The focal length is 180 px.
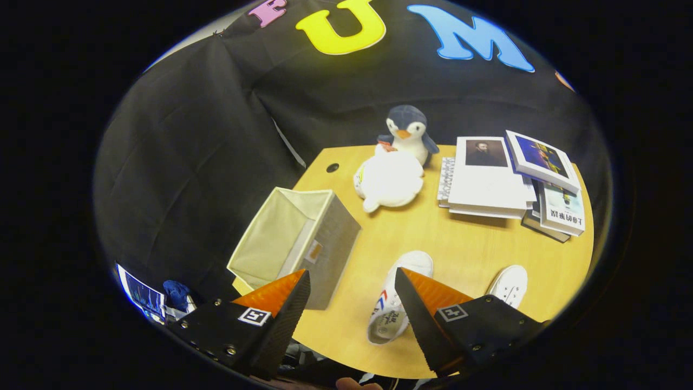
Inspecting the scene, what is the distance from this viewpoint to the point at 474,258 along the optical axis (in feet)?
0.941

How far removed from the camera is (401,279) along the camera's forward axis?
0.432ft

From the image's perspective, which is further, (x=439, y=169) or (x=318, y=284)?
(x=439, y=169)

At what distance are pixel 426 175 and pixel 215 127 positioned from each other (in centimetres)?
99.3

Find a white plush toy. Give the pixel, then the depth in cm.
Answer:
(389, 181), 39.9 cm

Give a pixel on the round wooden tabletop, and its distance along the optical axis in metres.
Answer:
(465, 254), 0.302 metres

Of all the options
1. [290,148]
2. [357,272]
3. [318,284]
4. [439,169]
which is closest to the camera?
[318,284]

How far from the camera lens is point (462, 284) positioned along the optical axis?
0.870ft

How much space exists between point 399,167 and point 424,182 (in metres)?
0.126

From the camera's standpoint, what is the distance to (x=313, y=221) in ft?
1.799

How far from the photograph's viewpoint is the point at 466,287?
25.7 centimetres

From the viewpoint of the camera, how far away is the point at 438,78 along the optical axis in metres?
0.367

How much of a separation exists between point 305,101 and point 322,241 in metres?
0.727

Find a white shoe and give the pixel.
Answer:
[398, 303]

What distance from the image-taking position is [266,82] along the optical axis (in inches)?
24.27

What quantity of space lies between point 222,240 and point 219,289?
1.296 ft

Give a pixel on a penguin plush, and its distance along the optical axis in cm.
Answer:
(407, 132), 38.3 cm

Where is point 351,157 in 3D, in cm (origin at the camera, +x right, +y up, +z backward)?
(-0.5, 21.0, -70.6)

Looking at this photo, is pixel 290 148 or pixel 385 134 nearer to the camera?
pixel 385 134

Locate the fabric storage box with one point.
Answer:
(295, 241)

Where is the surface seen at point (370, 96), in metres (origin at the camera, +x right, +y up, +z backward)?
(0.065, 0.444, -0.539)

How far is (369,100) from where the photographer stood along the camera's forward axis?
0.557 metres
